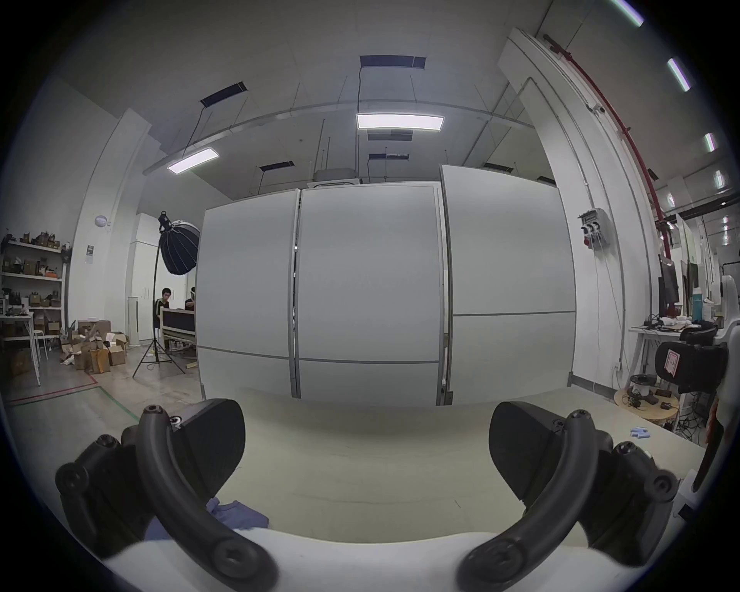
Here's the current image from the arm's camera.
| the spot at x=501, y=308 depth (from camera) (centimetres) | 133.0 |
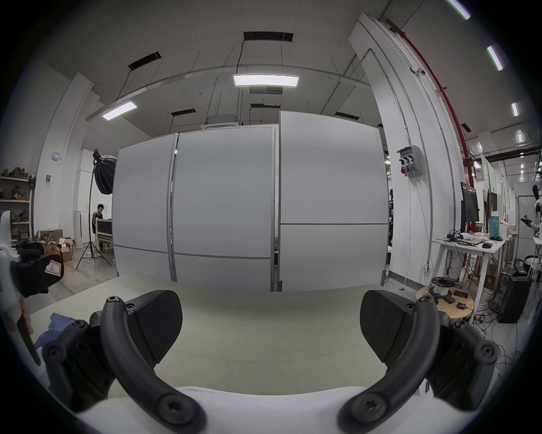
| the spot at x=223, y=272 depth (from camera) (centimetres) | 138.0 |
